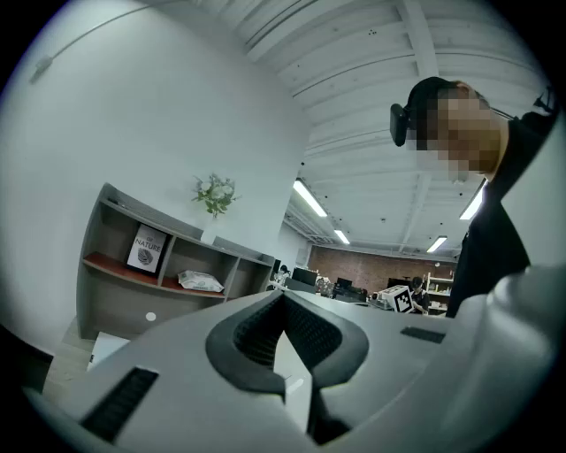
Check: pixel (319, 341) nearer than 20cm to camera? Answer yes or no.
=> Yes.
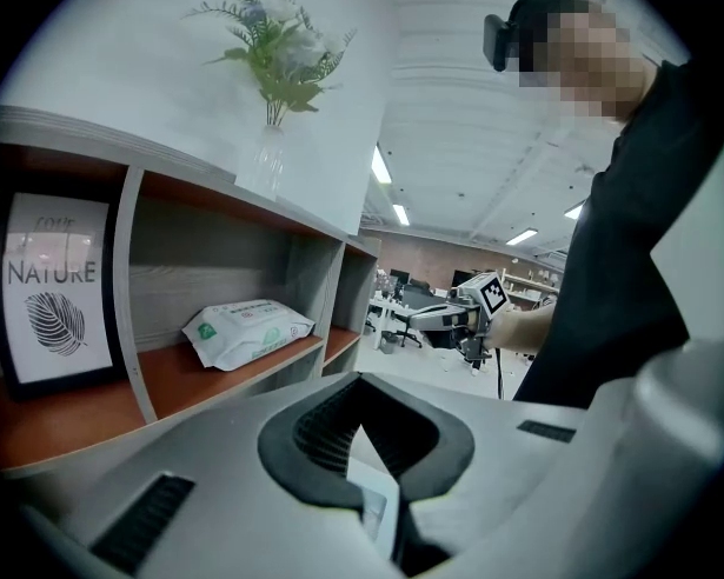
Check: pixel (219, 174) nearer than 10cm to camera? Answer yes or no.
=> No.
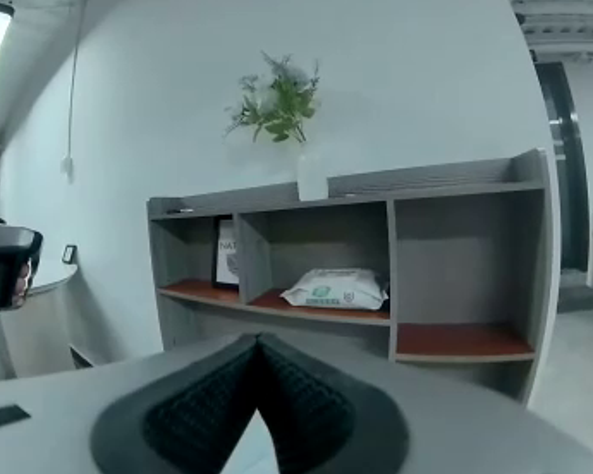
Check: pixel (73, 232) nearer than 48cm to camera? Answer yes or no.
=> No.
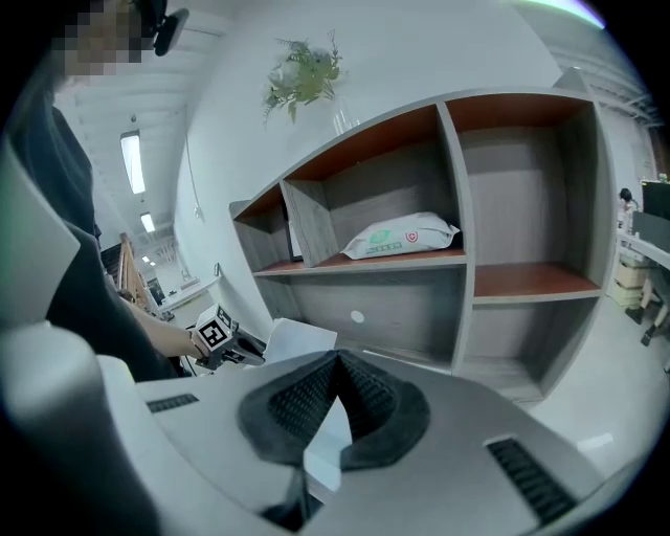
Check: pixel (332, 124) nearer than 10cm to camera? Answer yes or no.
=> No.
